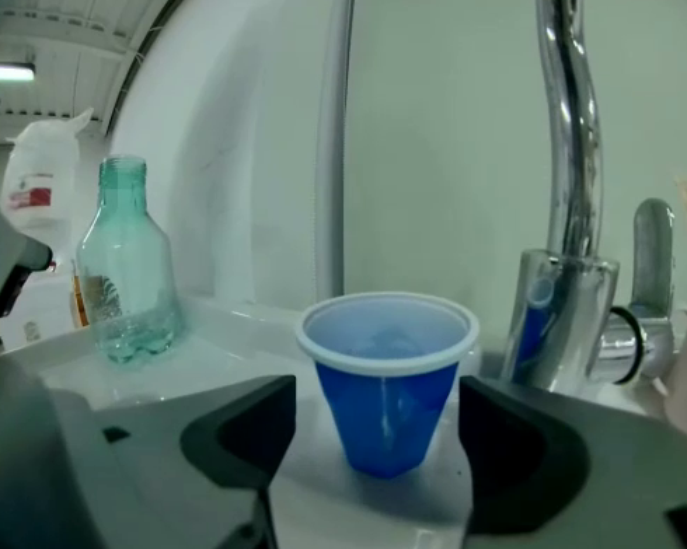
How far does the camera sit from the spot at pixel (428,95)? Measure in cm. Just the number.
24.7
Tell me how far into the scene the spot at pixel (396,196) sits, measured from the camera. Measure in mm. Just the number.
290
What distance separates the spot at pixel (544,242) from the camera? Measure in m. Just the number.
0.194
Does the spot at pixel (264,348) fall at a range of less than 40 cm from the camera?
yep
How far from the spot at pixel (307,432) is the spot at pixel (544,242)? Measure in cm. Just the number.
31.5
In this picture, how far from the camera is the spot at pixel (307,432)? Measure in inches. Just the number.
4.5
